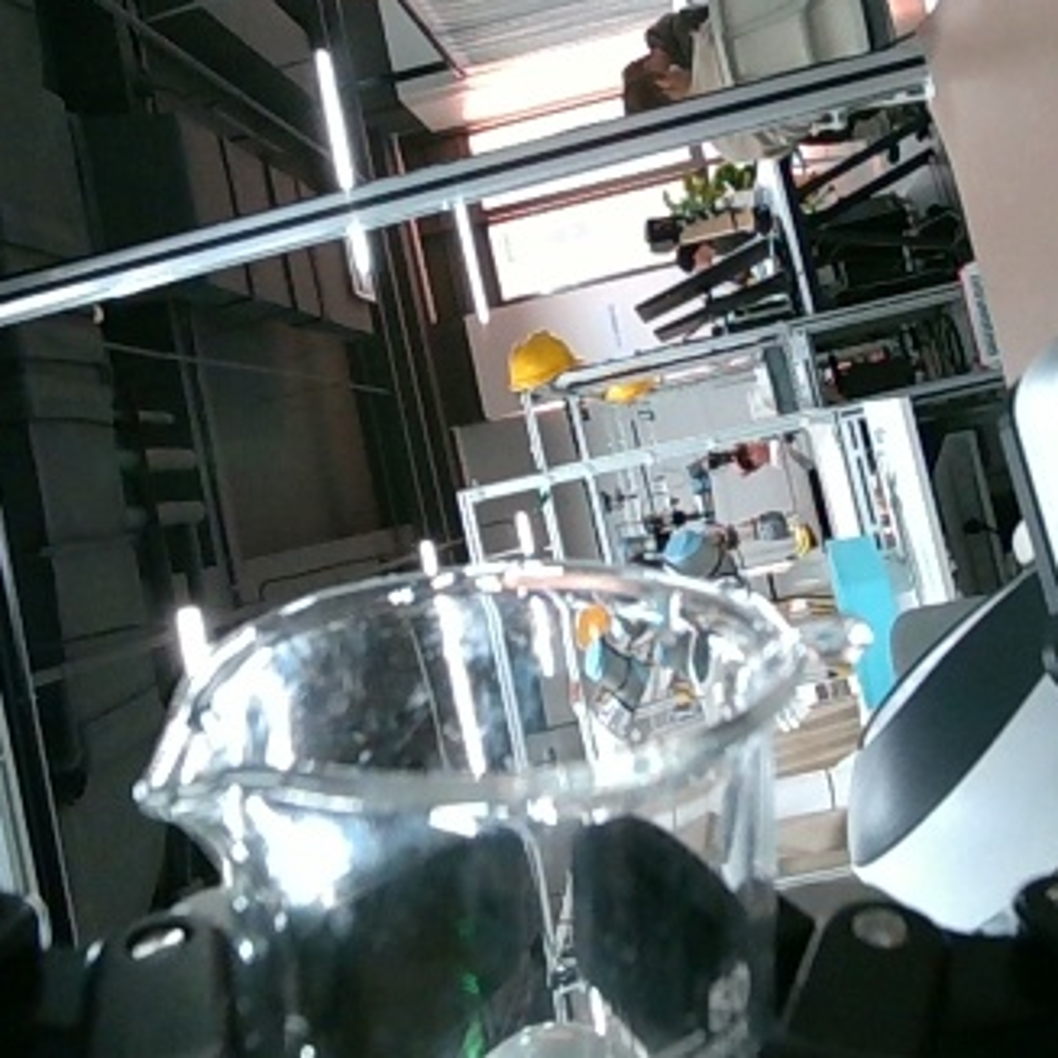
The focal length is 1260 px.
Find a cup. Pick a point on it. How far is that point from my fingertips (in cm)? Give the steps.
Where the fingertips would meet: at (555, 807), depth: about 16.4 cm
Cup: at (477, 791), depth: about 9.5 cm
Ahead = object depth - fingertip depth = 9.5 - 16.4 = -6.9 cm
Right of the fingertips: about -0.1 cm
Down from the fingertips: about -2.6 cm
Distance = sqrt(ahead^2 + right^2 + down^2) = sqrt((-6.9)^2 + (-0.1)^2 + (-2.6)^2) = 7.4 cm
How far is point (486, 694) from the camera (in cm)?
14.2
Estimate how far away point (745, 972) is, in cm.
10.6
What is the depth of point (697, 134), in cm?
131.4
